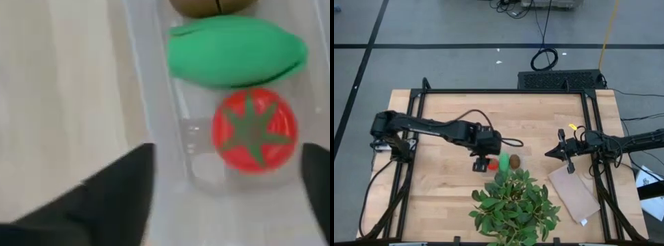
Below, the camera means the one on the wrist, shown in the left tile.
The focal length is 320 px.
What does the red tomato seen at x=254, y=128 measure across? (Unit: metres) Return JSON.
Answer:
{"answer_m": 0.052}
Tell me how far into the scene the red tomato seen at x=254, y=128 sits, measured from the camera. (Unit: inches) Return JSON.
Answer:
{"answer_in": 7.8}
